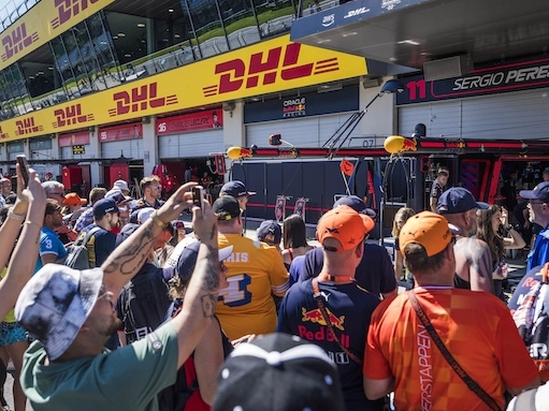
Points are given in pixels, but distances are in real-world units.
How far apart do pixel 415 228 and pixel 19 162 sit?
2.12 m

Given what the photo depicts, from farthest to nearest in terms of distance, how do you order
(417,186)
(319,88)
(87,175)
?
1. (87,175)
2. (319,88)
3. (417,186)

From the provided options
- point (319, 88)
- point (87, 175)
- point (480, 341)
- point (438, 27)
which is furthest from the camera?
point (87, 175)

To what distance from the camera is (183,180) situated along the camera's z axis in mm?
24177

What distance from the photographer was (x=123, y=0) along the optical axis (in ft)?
77.5

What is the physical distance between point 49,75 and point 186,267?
41590mm

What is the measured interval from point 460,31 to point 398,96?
3931mm

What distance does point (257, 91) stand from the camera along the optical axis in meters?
17.0

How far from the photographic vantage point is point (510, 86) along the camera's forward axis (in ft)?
41.0

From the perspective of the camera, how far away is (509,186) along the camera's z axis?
43.4 feet

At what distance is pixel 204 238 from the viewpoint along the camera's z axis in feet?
6.33

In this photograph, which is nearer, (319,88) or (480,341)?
(480,341)

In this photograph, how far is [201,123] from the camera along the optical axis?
21.6 m

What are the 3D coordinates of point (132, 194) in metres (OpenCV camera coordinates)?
(-6.81, -0.50, 24.01)

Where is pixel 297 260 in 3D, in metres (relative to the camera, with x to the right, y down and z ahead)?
(0.17, 0.42, 3.84)

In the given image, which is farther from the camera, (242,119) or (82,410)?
(242,119)

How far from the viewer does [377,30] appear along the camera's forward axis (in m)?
10.7

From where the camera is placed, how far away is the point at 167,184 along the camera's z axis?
71.8 feet

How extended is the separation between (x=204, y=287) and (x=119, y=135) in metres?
26.9

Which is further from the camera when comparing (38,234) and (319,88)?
(319,88)

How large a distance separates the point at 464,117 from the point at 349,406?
12399mm

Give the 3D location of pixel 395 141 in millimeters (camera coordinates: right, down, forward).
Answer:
(1587, -839, 6620)

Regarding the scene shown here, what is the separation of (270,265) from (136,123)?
77.7ft
